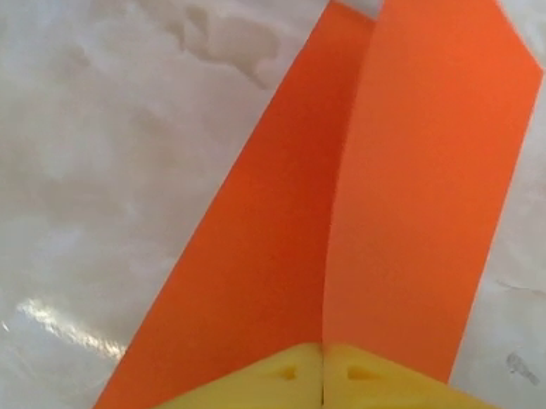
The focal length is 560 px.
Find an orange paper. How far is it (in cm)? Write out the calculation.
Position in the image: (318, 193)
Opposite edges: (232, 167), (470, 305)
Size in pixels = sqrt((470 - 232)**2 + (305 - 167)**2) = 275 px
Actual size ~ 10.0 cm
Depth = focal length * actual size / size in pixels = 560 * 10.0 / 275 = 20.4 cm
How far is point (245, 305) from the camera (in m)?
0.180
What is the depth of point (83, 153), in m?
0.183
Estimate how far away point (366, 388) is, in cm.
7.4
